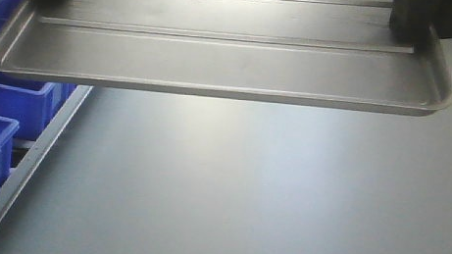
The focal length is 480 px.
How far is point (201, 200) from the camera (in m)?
1.541
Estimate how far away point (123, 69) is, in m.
0.259
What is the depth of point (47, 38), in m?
0.278
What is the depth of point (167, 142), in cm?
186.9
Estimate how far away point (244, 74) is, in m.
0.257
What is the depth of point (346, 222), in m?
1.426
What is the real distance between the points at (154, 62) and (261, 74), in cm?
5.8
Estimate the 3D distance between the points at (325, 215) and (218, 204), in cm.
32.5
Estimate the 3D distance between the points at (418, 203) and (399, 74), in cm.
137.5
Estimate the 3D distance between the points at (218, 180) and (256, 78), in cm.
140.8
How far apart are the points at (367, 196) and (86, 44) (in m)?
1.440
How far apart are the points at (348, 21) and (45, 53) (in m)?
0.178
